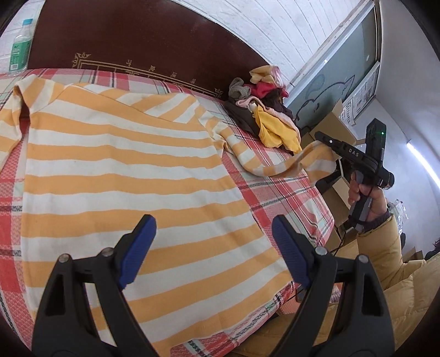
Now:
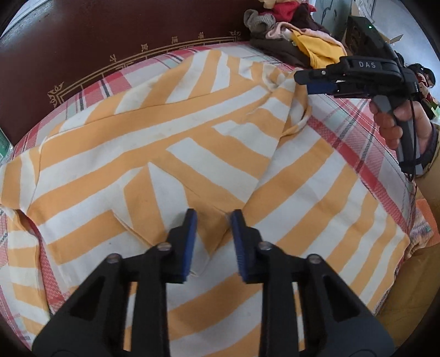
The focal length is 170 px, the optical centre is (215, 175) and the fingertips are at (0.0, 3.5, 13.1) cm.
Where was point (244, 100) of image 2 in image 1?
[190, 135]
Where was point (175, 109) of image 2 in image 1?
[146, 119]
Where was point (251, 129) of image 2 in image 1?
[184, 152]
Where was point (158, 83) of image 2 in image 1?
[147, 98]
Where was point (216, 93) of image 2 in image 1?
[176, 123]
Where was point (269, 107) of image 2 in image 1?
[205, 148]
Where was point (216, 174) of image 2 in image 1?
[149, 165]
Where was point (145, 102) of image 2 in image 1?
[134, 104]
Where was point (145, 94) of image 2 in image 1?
[137, 100]
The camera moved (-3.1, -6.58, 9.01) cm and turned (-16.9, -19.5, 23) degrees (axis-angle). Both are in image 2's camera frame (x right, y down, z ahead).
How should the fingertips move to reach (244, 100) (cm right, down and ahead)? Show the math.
Same point in image 1: (190, 135)
Lens distortion: too large to triangulate
Depth ≈ 20.7 cm
Right of the camera ≈ 3.9 cm
Down from the camera ≈ -9.9 cm
Offset = (right, down, depth) − fingertips = (3.9, -9.9, 20.7) − (0.0, 3.5, 13.1) = (3.9, -13.4, 7.6) cm
If I closed now, would that point be between the fingertips? no
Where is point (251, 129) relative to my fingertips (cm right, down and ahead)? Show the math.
Same point in image 1: (184, 152)
Lens distortion: too large to triangulate
Depth ≈ 17.2 cm
Right of the camera ≈ 3.8 cm
Down from the camera ≈ -4.9 cm
Offset = (right, down, depth) − fingertips = (3.8, -4.9, 17.2) − (0.0, 3.5, 13.1) = (3.8, -8.4, 4.1) cm
If I closed now, would that point be between the fingertips? no
